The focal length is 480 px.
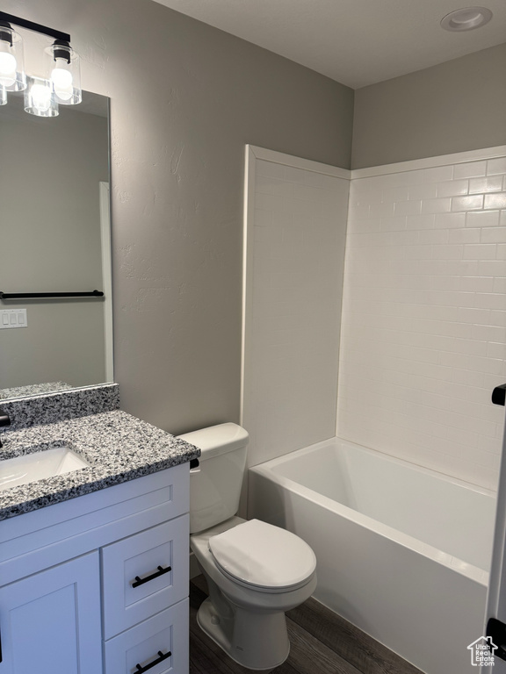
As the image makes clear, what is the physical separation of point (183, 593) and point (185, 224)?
1.46 meters

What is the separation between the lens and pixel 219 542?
1930 millimetres

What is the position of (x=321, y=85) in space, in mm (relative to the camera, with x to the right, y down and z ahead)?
(380, -1388, 2662)

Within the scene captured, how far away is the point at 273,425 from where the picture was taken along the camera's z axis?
2.69 meters

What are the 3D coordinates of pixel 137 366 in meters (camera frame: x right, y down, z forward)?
(-0.49, 0.13, 2.05)

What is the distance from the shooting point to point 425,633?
6.23 feet

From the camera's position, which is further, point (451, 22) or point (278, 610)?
point (451, 22)

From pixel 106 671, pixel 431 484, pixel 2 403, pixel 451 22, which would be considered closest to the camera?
pixel 106 671

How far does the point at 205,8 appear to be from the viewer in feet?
6.45

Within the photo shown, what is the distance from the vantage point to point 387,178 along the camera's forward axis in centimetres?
273

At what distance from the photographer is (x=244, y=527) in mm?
2041

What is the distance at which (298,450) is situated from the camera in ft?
9.32

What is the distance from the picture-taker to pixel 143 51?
6.25 ft

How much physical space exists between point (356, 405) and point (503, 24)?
2.04 m

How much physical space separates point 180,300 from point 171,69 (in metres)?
0.96

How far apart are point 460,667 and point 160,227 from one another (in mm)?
2079

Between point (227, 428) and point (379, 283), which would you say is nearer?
point (227, 428)

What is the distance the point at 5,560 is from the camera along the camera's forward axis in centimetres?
117

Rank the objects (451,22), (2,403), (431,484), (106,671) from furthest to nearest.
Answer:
(431,484) > (451,22) > (2,403) > (106,671)

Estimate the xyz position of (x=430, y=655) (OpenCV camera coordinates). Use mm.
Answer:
(694, 1249, 1893)

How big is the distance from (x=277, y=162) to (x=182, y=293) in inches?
34.5

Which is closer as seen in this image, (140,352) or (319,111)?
(140,352)

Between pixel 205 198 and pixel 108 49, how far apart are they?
2.23 feet
